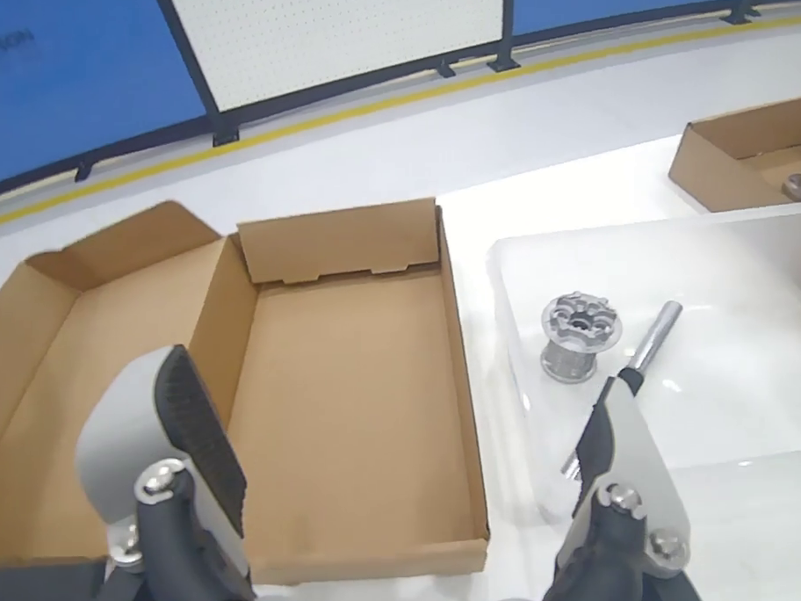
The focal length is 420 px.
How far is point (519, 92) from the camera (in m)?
1.654
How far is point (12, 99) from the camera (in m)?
1.376
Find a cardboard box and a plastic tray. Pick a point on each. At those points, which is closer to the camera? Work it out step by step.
Cardboard box: pixel (338, 242), depth ≈ 41.8 cm
Plastic tray: pixel (787, 352), depth ≈ 32.8 cm
Comparison: 32.8 < 41.8
Closer: plastic tray
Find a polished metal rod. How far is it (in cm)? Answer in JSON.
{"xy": [653, 335], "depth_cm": 34.5}
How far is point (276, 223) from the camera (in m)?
0.412
